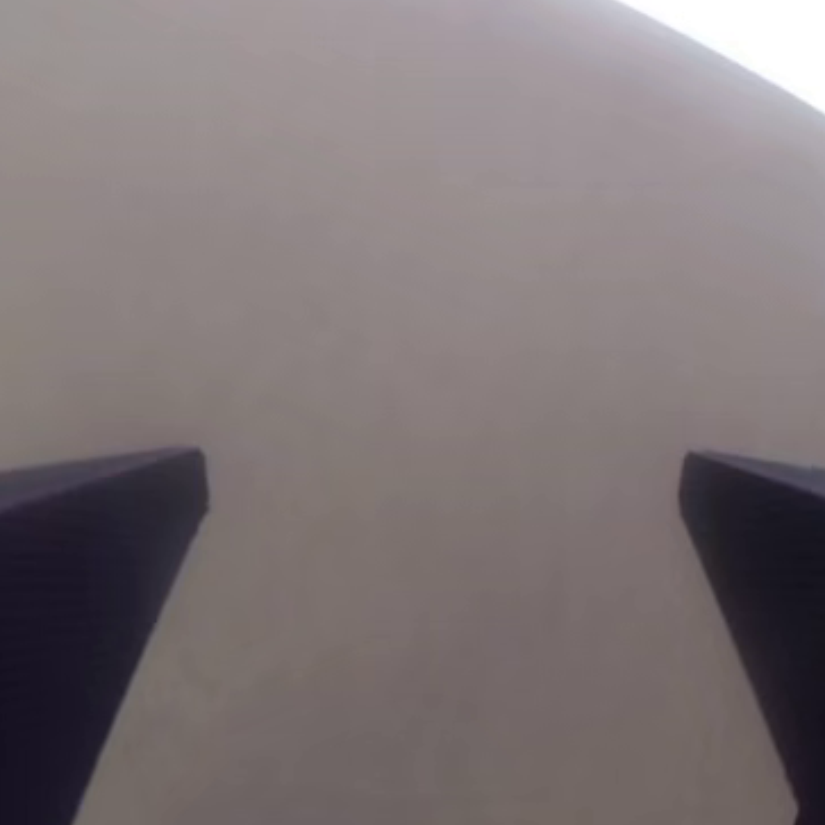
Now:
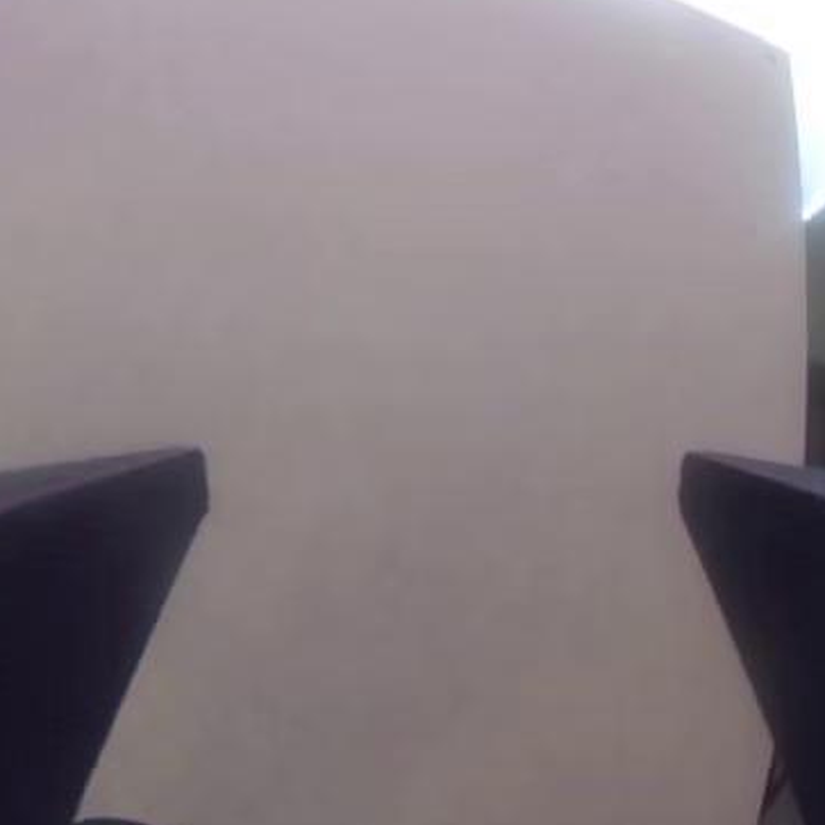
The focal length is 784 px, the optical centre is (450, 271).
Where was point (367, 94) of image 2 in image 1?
[432, 147]
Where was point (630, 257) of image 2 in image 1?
[695, 354]
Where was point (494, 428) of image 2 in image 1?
[535, 532]
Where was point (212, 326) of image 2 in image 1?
[242, 393]
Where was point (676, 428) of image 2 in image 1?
hidden
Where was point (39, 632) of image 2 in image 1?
on the gripper
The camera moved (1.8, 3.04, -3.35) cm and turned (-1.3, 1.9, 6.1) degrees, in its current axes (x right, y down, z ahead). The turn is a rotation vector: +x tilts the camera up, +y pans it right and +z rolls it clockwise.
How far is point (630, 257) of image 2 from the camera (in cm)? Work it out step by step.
In image 1: (695, 354)
Lens distortion: too large to triangulate
Depth by eye ≈ 45.2 cm
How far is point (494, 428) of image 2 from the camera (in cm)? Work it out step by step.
In image 1: (535, 532)
Lens distortion: too large to triangulate
Depth by eye ≈ 38.5 cm
